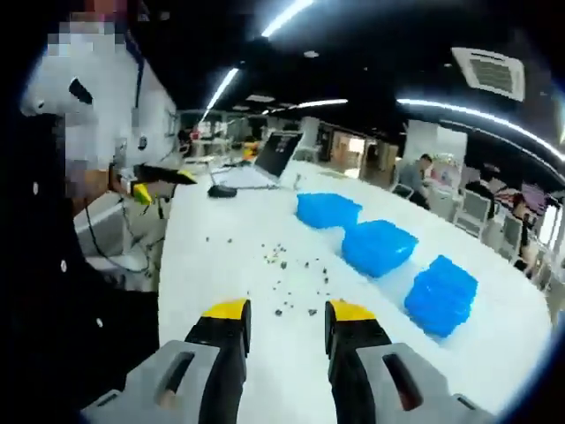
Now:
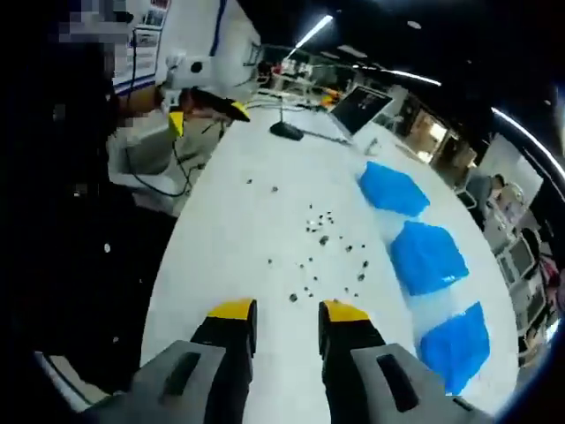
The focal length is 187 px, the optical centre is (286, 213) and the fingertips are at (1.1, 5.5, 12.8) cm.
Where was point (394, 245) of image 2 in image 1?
[342, 249]
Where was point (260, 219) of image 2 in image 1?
[227, 265]
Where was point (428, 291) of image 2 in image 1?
[390, 269]
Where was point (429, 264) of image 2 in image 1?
[379, 249]
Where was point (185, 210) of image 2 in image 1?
[164, 275]
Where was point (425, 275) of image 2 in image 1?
[379, 258]
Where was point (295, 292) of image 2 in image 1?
[278, 308]
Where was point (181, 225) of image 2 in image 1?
[163, 286]
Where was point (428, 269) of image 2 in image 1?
[380, 253]
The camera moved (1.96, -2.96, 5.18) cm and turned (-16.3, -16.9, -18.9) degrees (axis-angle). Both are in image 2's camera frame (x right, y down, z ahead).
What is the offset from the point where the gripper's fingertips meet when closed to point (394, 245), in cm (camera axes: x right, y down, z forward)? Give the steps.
Match in image 1: (342, 249)
Lens distortion: too large to triangulate
Estimated depth ≈ 28.5 cm
Right of the camera ≈ 18.8 cm
Down from the camera ≈ 5.5 cm
From the fingertips = (right, down, depth) − fingertips = (18.8, 5.5, 28.5) − (1.1, 5.5, 12.8) = (17.7, 0.0, 15.7) cm
Between the fingers? no
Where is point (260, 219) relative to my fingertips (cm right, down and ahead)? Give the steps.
Match in image 1: (227, 265)
Lens distortion: too large to triangulate
Estimated depth ≈ 26.1 cm
Right of the camera = (x − centre x) × depth ÷ focal length = (260 − 286) × 26.1 ÷ 187 = -3.6 cm
Down from the camera = (y − centre y) × depth ÷ focal length = (219 − 213) × 26.1 ÷ 187 = 0.8 cm
From the fingertips = (right, down, depth) − fingertips = (-3.6, 0.8, 26.1) − (1.1, 5.5, 12.8) = (-4.7, -4.7, 13.3) cm
Between the fingers? no
